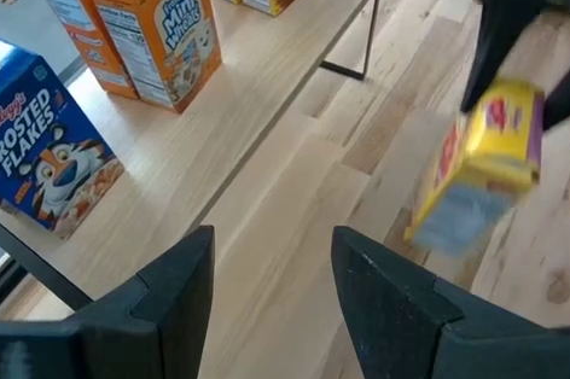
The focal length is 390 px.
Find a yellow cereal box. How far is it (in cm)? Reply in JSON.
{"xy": [486, 167], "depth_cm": 21.9}
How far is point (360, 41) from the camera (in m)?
0.56
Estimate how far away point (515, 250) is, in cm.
38.3
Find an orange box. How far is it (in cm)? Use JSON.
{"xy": [91, 40], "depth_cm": 29.9}
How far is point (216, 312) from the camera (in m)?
0.40
